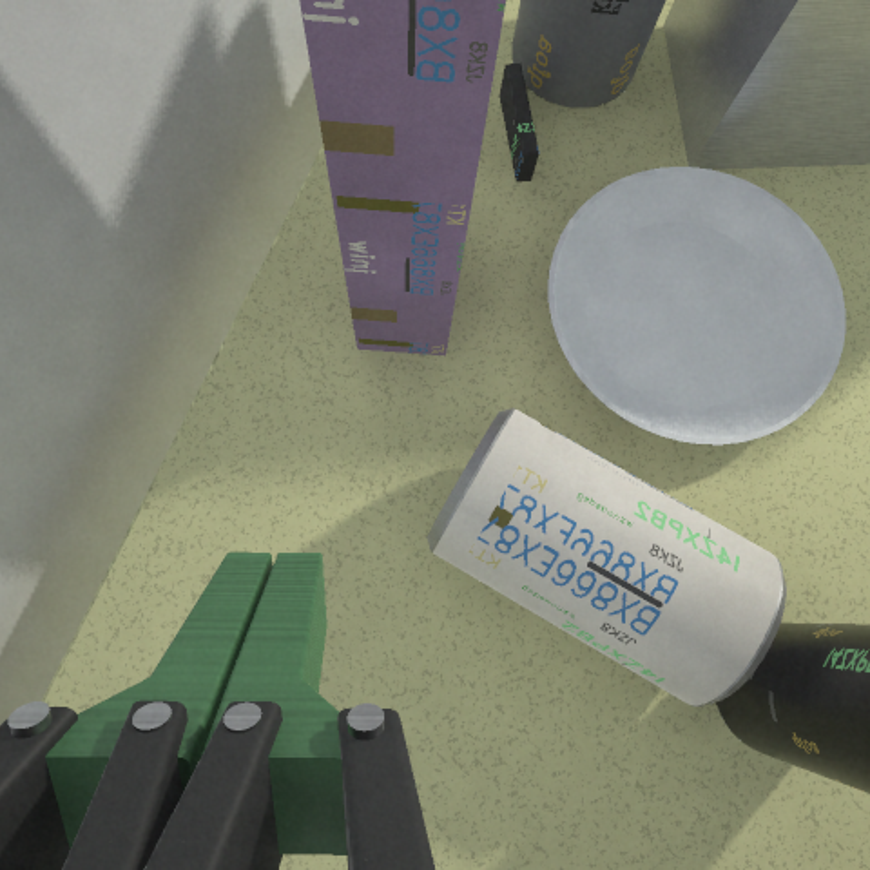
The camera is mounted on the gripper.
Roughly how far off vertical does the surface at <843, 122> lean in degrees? 0
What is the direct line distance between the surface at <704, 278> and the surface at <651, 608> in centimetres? 17.6
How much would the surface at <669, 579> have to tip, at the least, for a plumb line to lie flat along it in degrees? 86
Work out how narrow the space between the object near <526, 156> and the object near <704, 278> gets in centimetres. 3.2
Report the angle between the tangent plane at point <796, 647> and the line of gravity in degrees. 0
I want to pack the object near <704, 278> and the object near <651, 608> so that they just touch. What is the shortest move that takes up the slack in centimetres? 2.9
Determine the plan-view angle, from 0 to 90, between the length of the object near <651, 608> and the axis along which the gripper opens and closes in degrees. 30
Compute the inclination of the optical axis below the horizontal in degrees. 75
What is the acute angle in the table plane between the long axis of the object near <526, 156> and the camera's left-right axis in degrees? 82
